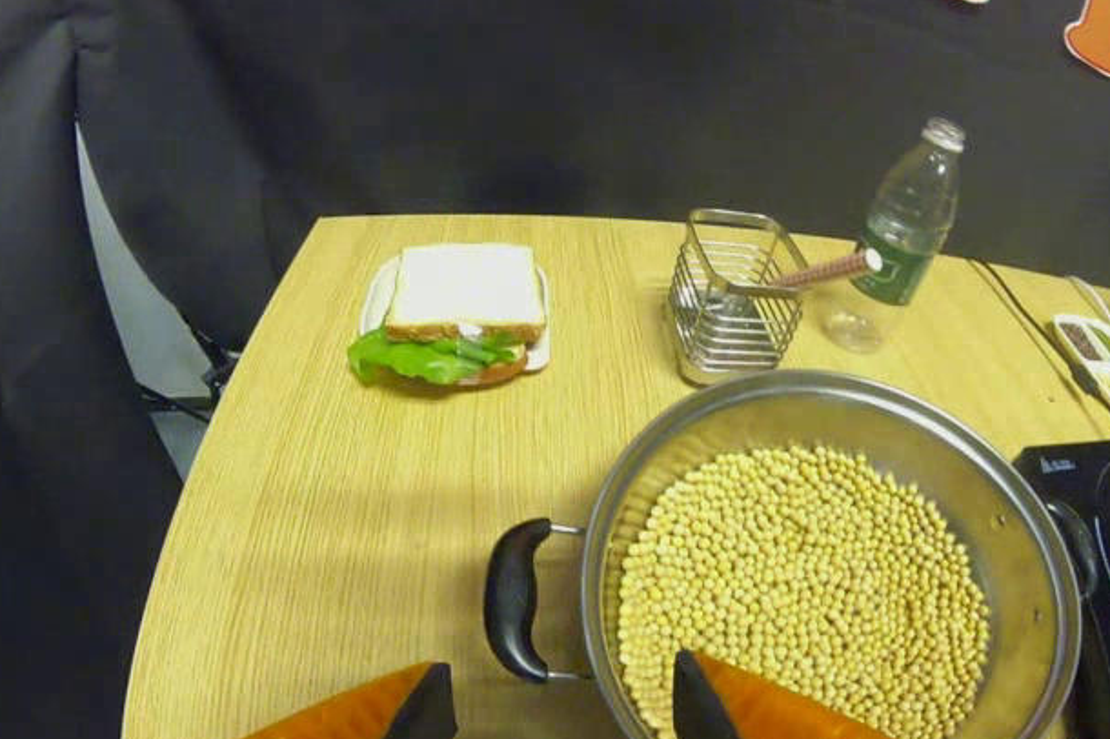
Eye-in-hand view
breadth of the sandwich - 4.1 inches
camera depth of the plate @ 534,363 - 15.1 inches
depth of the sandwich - 13.8 inches
